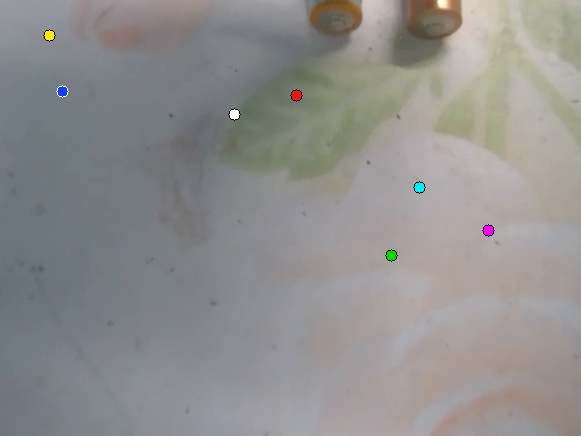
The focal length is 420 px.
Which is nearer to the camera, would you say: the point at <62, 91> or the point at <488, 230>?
Closer: the point at <488, 230>
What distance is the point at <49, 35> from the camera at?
It's about 4.9 inches away.
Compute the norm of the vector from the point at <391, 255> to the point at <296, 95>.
It comes to 1.8 inches.
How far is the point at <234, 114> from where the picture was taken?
Its depth is about 4.5 inches.
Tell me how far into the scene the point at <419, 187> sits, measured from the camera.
It's 4.1 inches away.
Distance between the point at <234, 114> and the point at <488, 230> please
Around 2.8 inches.
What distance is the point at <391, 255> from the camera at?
Somewhere near 4.0 inches.
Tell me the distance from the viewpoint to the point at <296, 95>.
Estimated at 4.4 inches.
